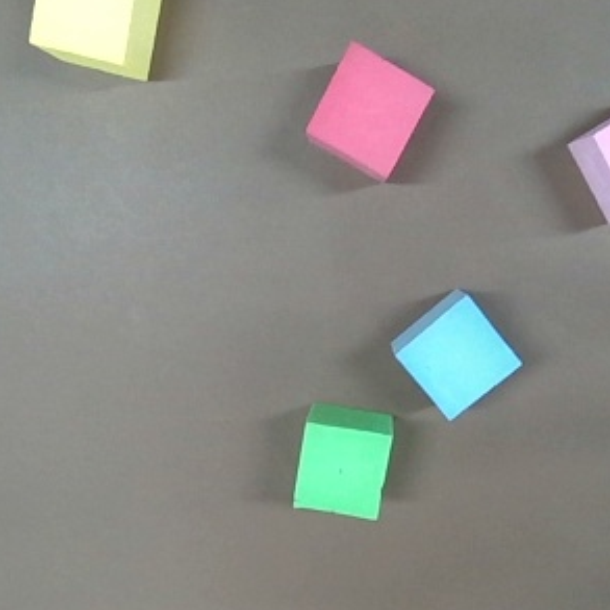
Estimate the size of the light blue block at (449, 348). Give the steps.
Real size ≈ 6.5 cm
Endpoints: (424, 316), (485, 392)
Apparent size = sqrt((485 - 424)^2 + (392 - 316)^2) = 97 px
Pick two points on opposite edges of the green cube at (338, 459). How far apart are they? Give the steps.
Real size ≈ 5.9 cm
Endpoints: (300, 453), (386, 468)
Apparent size = sqrt((386 - 300)^2 + (468 - 453)^2) = 87 px
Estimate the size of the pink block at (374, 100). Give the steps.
Real size ≈ 6.4 cm
Endpoints: (342, 160), (394, 65)
Apparent size = sqrt((394 - 342)^2 + (160 - 65)^2) = 108 px
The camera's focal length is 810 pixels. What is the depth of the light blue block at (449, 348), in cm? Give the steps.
Depth = focal length * real size / apparent size = 810 * 6.5 / 97 = 54.3 cm
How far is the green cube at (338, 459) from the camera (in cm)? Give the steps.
Depth = focal length * real size / apparent size = 810 * 5.9 / 87 = 54.9 cm
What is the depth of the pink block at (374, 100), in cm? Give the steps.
Depth = focal length * real size / apparent size = 810 * 6.4 / 108 = 48.0 cm
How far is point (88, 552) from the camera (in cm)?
63.7
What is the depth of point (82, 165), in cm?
56.7
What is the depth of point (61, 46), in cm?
49.4
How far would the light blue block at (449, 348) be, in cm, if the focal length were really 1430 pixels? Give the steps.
Depth = focal length * real size / apparent size = 1430 * 6.5 / 97 = 95.8 cm
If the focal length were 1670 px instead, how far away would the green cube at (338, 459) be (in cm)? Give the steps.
Depth = focal length * real size / apparent size = 1670 * 5.9 / 87 = 113.3 cm
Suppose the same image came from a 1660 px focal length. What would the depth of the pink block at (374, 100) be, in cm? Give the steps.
Depth = focal length * real size / apparent size = 1660 * 6.4 / 108 = 98.4 cm
